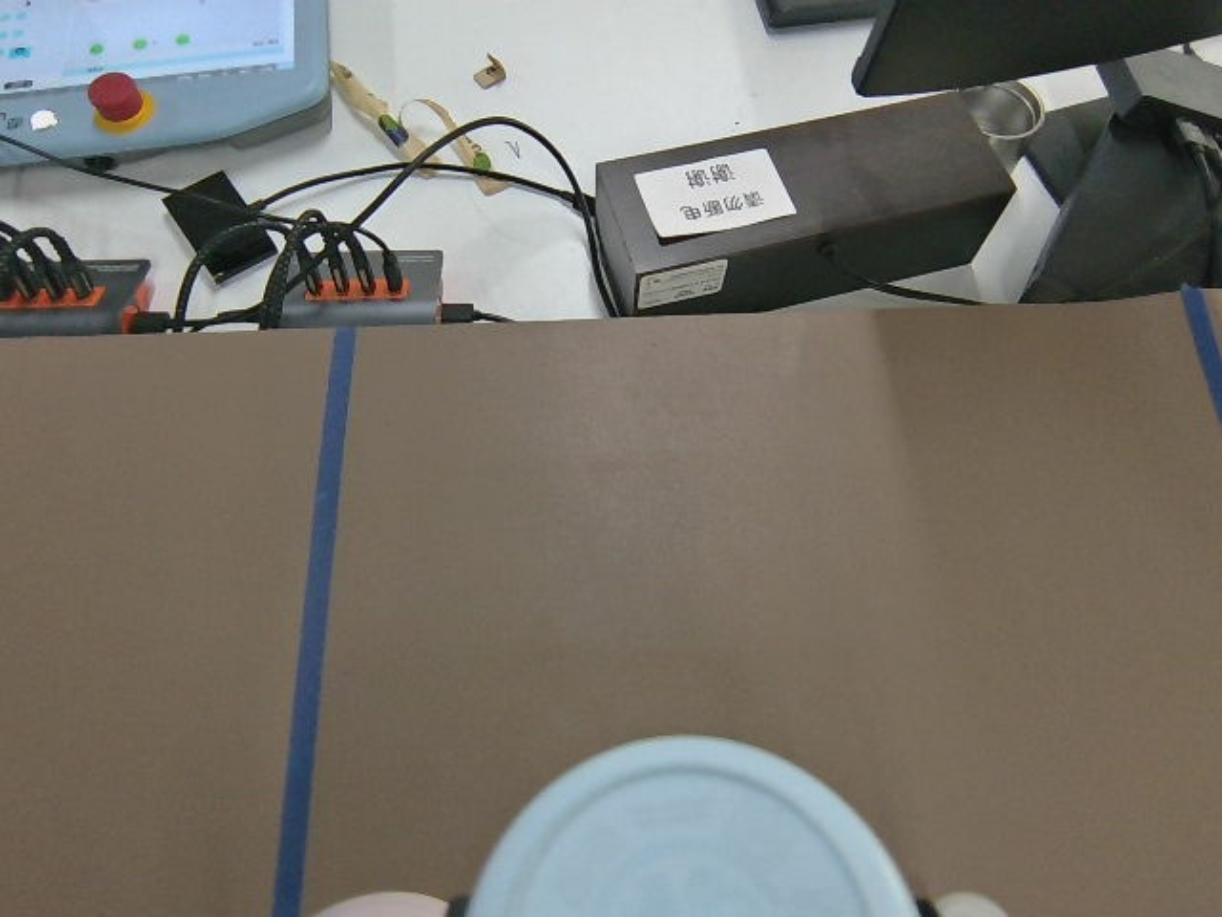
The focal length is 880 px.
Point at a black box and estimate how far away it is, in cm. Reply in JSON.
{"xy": [800, 201], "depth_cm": 49.1}
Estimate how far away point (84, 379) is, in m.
0.39
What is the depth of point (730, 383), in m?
0.40
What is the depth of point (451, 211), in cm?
56.5
